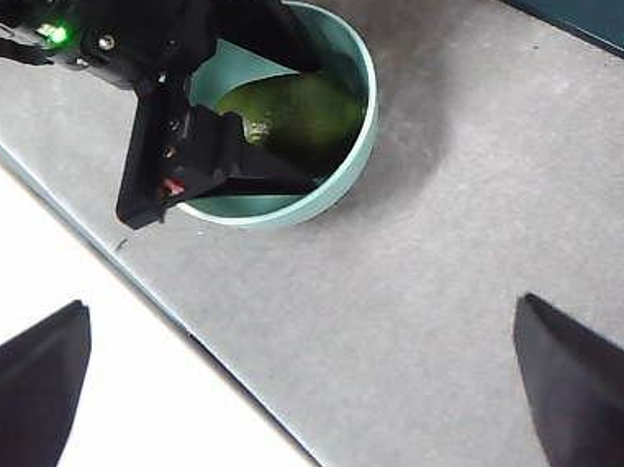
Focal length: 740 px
Operator: In this picture, how far from the camera is the teal bowl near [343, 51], in centimetres?
Robot: 35.6 centimetres.
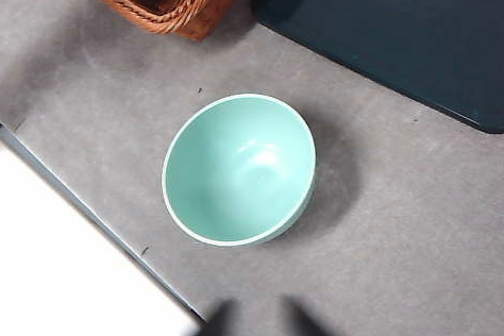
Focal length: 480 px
Operator: In this picture, how far from the camera is the teal bowl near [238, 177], in centimetres?
Robot: 40.2 centimetres.
